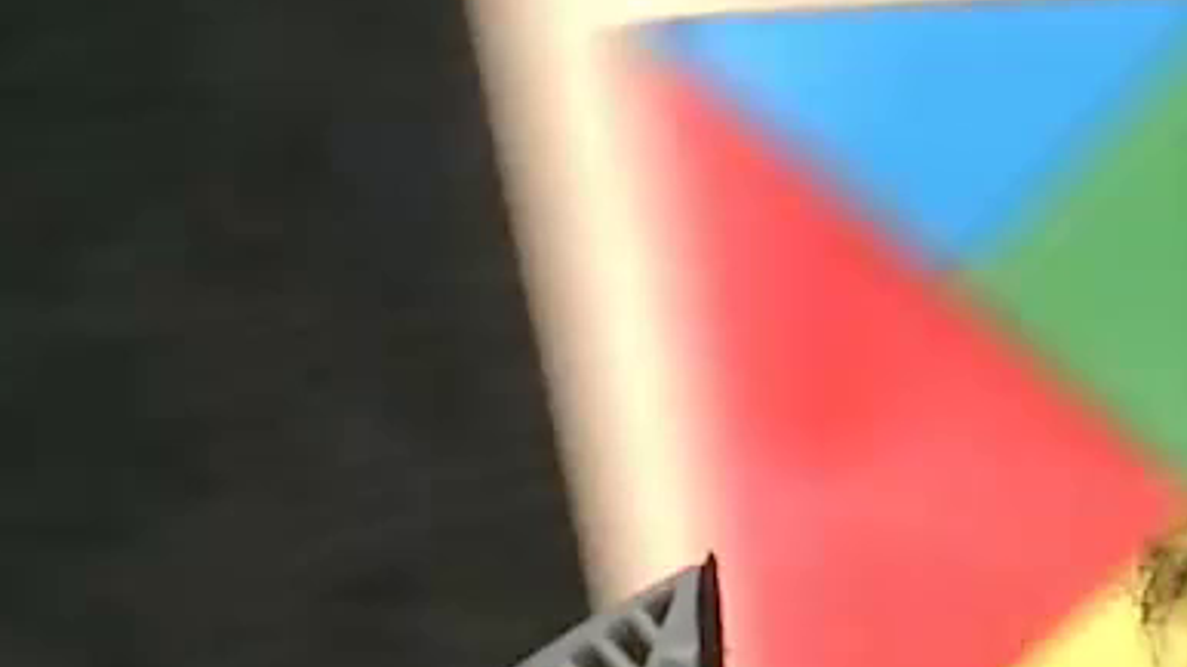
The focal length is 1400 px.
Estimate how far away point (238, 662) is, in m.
0.150
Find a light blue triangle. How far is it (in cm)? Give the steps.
Pixel: (936, 112)
Edges: (946, 6), (956, 261)
Apparent size = √((956 - 946)² + (261 - 6)²) = 255 px
Real size ≈ 2.3 cm
Distance from the camera = focal length × real size / apparent size = 1400 × 2.3 / 255 = 12.6 cm
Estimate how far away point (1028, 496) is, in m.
0.141
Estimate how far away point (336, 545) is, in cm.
14.4
